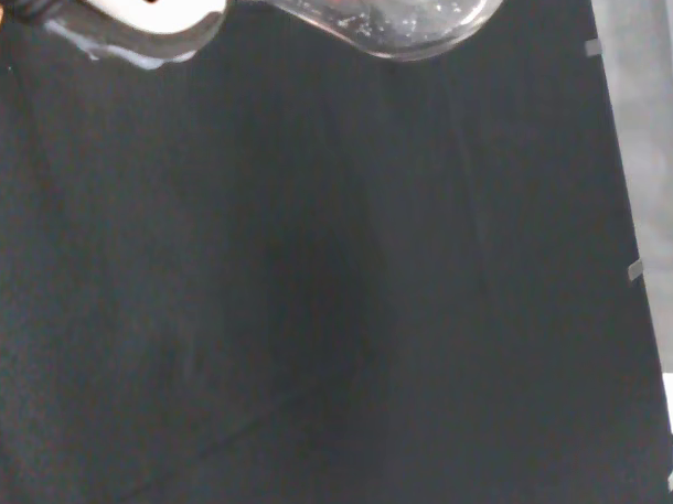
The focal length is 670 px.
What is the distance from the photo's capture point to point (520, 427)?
0.613 meters

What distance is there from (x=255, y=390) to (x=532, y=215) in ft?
1.185

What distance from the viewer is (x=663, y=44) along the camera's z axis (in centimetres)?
93.1

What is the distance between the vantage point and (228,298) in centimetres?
40.3

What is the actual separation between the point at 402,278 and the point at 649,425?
1.546ft

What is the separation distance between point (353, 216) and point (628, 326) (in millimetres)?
459

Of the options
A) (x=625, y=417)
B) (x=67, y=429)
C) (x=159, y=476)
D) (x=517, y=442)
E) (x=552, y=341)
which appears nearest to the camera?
(x=67, y=429)

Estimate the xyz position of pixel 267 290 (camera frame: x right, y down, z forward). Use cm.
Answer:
(-4.3, 2.4, 42.3)

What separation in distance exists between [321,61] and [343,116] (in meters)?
0.041

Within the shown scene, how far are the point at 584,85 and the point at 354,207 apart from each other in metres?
0.401

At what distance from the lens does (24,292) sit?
1.058 feet

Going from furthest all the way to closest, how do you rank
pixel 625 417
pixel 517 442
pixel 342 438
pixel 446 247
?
pixel 625 417, pixel 517 442, pixel 446 247, pixel 342 438

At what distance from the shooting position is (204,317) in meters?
0.390

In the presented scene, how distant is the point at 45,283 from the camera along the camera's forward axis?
0.329 metres

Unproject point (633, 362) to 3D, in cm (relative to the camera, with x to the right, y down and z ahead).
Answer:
(34.5, 12.8, 78.9)

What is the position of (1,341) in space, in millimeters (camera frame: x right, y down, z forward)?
(-155, 41, 314)

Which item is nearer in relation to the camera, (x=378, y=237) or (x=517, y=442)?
(x=378, y=237)

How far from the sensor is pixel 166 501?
0.365m

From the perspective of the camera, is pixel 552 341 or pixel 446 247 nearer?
pixel 446 247

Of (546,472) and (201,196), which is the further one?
(546,472)

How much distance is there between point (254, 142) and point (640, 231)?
79.8cm

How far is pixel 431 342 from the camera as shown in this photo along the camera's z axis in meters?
0.534

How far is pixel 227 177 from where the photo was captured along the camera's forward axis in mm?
408
